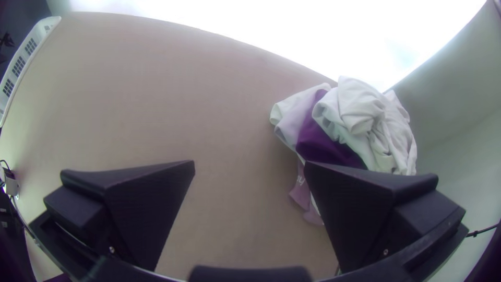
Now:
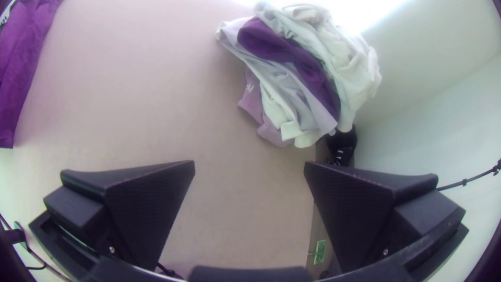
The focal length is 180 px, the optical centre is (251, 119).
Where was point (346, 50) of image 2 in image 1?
[391, 165]
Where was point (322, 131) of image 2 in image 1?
hidden
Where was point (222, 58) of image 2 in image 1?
[275, 145]
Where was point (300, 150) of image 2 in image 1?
hidden
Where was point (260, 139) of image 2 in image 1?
[305, 223]
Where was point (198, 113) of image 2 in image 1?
[254, 205]
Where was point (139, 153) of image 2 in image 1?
[203, 238]
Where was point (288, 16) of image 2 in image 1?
[346, 127]
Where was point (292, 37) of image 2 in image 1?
[346, 144]
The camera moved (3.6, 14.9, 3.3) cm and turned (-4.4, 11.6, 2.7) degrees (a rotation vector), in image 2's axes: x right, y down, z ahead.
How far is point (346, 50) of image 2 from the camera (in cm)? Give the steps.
Same point in image 1: (391, 165)
Lens distortion: too large to triangulate
Depth by eye ≈ 22.9 cm
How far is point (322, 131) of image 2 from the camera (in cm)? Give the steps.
Same point in image 1: hidden, so can't triangulate
Depth by eye ≈ 27.0 cm
